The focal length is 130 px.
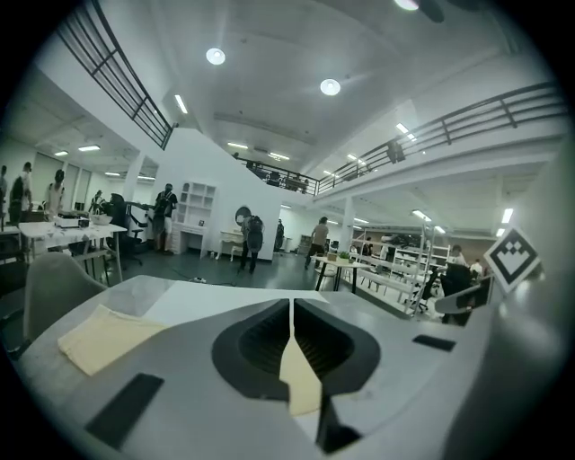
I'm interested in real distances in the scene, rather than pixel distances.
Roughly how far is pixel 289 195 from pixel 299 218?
4.570 ft

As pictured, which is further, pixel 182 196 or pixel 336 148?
pixel 336 148

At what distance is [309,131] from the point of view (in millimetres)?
5472

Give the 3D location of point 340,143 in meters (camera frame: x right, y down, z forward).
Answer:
(2.058, -3.667, 4.898)

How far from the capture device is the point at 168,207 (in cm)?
250.0

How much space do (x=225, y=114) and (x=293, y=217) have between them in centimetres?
607.1

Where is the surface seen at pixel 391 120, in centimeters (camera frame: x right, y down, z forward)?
(347.1, -381.4, 324.4)

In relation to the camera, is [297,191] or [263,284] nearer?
[263,284]

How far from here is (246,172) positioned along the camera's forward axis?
3.742 meters

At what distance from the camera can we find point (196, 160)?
3201 millimetres

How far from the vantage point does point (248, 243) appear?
103.11 inches

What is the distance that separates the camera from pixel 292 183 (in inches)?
236.42

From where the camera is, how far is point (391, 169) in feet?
7.684

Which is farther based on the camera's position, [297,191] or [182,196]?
[297,191]

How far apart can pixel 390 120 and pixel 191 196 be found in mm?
6792

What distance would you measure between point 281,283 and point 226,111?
24.295ft

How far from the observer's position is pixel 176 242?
275.6 cm
